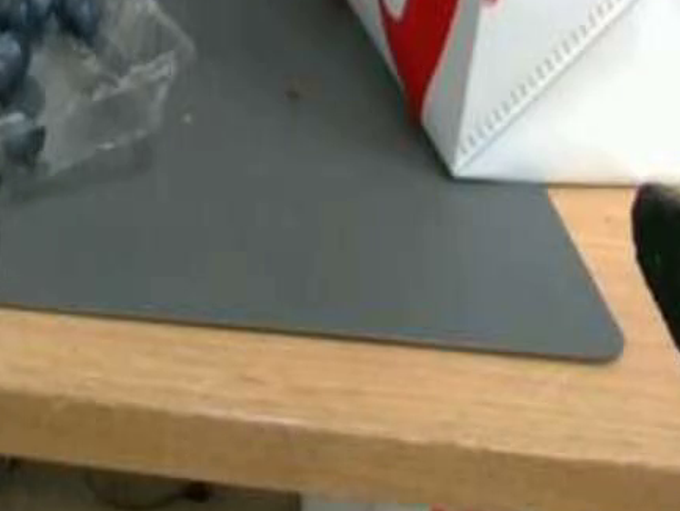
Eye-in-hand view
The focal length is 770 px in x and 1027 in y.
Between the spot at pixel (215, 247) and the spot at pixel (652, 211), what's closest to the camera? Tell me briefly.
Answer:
Going with the spot at pixel (652, 211).
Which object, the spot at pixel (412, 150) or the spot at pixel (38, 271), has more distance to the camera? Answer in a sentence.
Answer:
The spot at pixel (412, 150) is the more distant one.
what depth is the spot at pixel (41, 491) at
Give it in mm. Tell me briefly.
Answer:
Estimated at 1213 mm.
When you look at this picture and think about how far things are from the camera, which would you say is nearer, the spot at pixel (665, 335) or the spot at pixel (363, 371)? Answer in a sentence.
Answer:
The spot at pixel (363, 371) is in front.
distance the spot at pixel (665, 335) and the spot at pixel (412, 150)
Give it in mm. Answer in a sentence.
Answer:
It comes to 139 mm.
